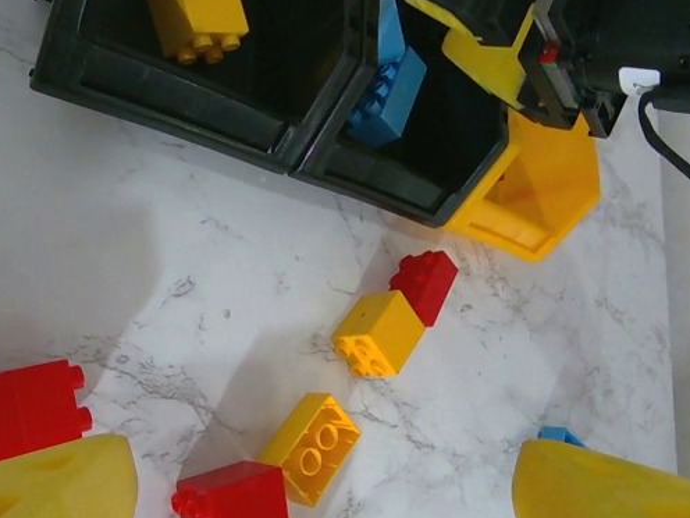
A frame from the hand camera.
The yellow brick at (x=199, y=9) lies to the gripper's left.
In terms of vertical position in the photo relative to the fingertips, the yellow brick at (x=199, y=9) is further up.
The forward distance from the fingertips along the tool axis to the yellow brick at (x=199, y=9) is 8 in.
